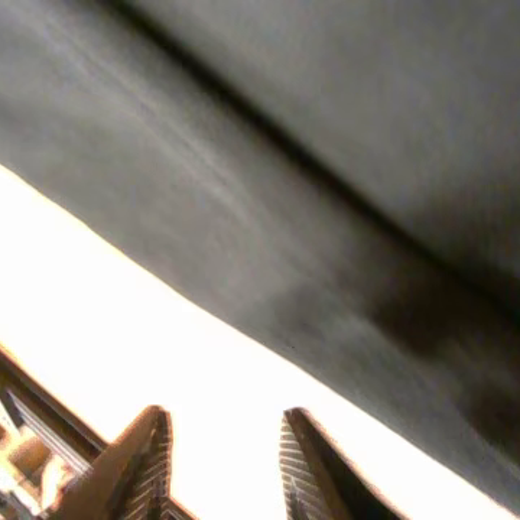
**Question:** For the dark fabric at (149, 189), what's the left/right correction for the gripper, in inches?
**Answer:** 0.9 to the left

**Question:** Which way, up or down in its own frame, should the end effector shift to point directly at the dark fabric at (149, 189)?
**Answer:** up

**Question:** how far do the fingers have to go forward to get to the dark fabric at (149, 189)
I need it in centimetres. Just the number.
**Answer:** 6.4

